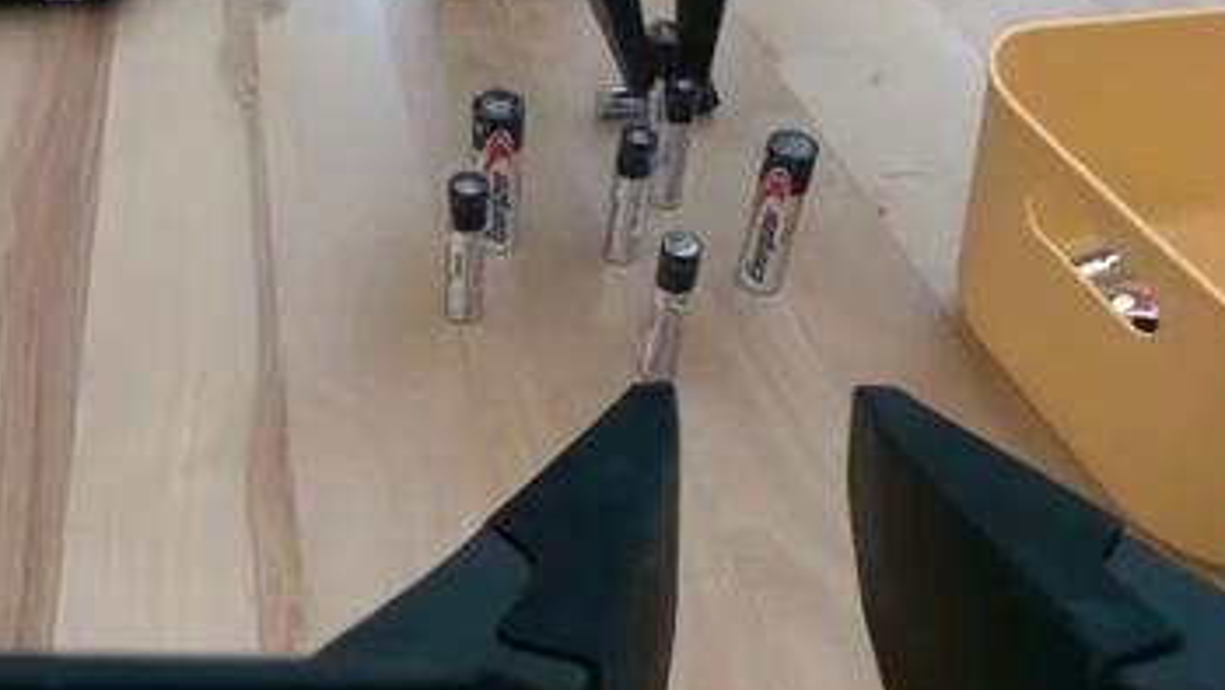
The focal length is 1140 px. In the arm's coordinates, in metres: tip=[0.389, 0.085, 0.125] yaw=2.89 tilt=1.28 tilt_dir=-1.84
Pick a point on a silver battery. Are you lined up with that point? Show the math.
Silver battery: pixel (680, 246)
Where the gripper would land, going straight down: below the image
Gap right in the image ≈ 0.000 m
Gap up in the image ≈ 0.138 m
Image right, in the arm's axes = (cos(yaw), sin(yaw)) = (cos(2.89), sin(2.89)) = (-0.969, 0.249)
Image up, in the arm's axes = (-sin(yaw), cos(yaw)) = (-0.249, -0.969)
Move = gap right × image right + gap up × image up = 0.000 × (-0.969, 0.249) + 0.138 × (-0.249, -0.969) = (-0.034, -0.134) m
Target = tip + move = (0.389, 0.085) + (-0.034, -0.134) = (0.355, -0.049) m
Length of the move = √((-0.034)² + (-0.134)²) = 0.138 m
Lined up (within 0.02 m)? 0.138 ≥ 0.02, so no
